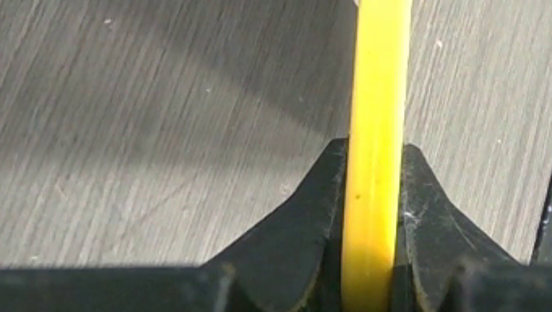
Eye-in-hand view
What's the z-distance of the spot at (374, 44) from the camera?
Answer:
~9.9 centimetres.
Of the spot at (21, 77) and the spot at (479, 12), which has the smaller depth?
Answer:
The spot at (21, 77).
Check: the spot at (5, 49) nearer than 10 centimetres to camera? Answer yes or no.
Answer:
No.
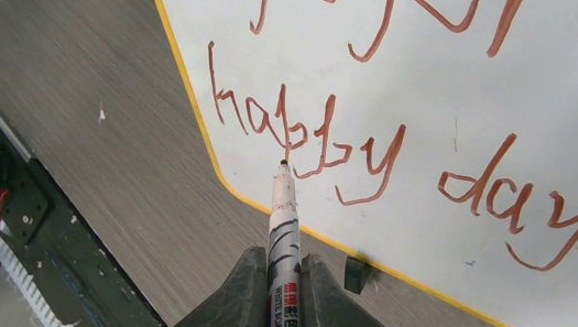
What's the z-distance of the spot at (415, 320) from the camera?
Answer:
~33.9 centimetres.
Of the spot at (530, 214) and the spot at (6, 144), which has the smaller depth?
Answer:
The spot at (530, 214).
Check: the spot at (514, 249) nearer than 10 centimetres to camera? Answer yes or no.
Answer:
No.
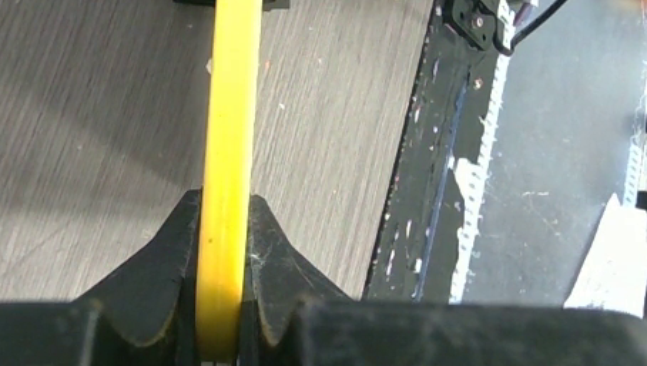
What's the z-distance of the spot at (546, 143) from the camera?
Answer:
~69.5 centimetres.
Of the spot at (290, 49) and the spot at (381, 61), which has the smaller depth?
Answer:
The spot at (290, 49).
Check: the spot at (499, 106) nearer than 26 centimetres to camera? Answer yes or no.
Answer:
No.
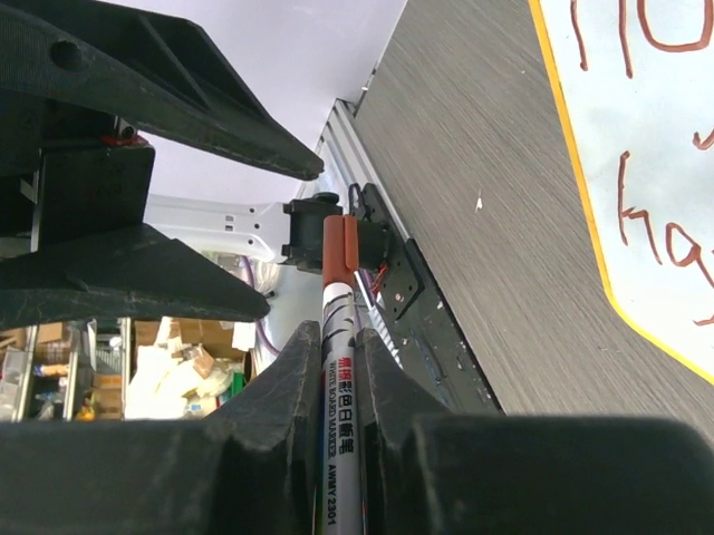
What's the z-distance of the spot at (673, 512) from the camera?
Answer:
~3.0 centimetres.
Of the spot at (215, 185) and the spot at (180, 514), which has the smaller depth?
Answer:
The spot at (180, 514).
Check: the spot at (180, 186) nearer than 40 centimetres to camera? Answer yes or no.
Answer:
No.
